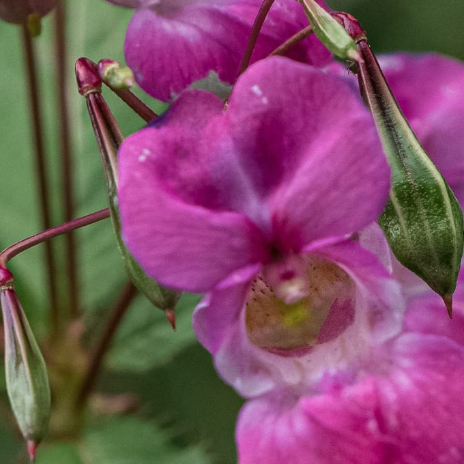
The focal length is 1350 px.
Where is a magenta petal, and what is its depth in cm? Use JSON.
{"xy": [181, 203], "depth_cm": 11.0}
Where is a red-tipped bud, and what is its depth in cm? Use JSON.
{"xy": [25, 372], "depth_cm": 11.5}
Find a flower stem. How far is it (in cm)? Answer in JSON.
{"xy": [41, 170], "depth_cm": 16.7}
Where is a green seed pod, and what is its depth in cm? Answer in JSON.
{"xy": [412, 189], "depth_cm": 11.3}
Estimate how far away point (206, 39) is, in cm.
12.3
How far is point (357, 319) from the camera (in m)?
0.13
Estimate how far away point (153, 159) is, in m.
0.11
